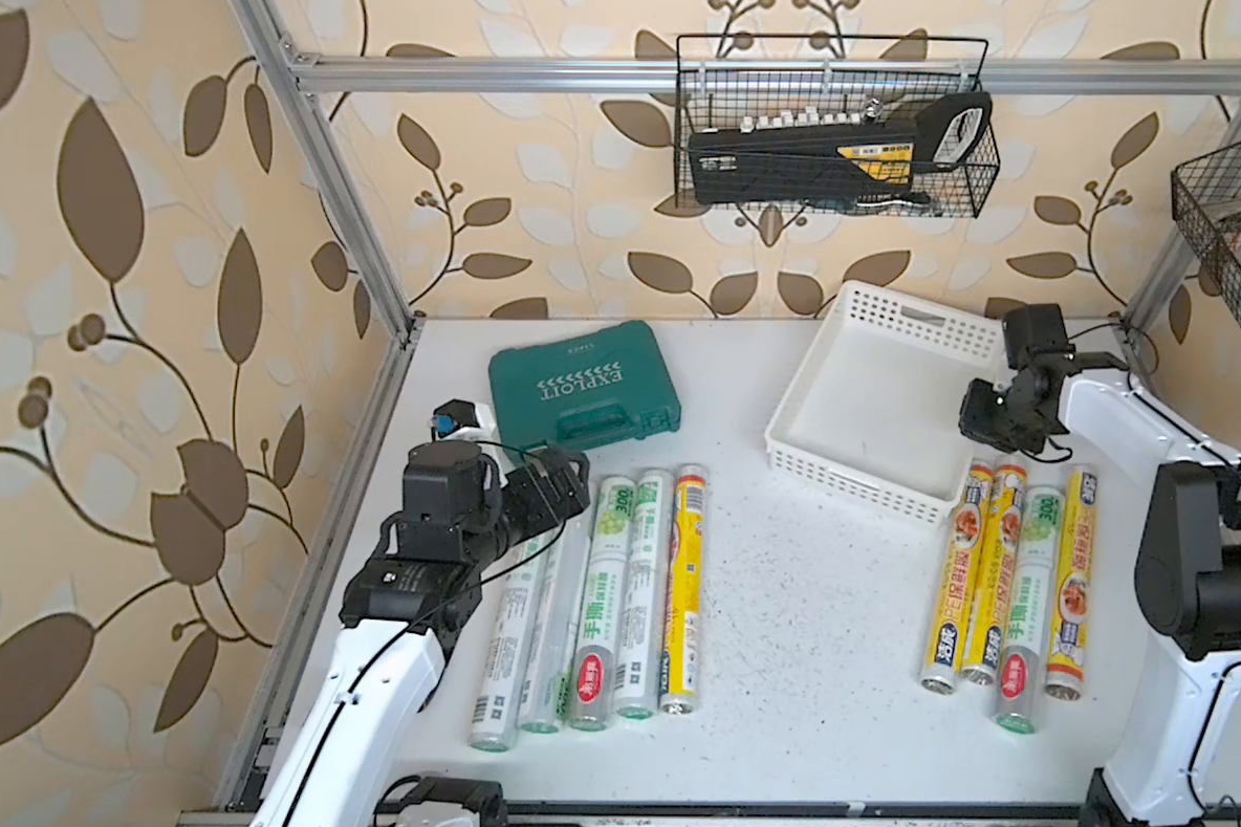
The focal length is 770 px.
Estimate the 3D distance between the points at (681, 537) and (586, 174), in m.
0.507
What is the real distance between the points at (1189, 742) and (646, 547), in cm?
56.9
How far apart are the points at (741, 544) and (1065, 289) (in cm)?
66.6
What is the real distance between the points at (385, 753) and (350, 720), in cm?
3.0
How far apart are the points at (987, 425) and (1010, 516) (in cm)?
14.1
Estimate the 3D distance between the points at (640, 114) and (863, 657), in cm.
72.3
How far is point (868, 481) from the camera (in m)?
0.961
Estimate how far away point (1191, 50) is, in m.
0.922
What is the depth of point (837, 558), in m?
0.976
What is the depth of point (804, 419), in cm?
110.3
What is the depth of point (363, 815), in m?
0.456
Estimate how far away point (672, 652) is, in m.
0.865
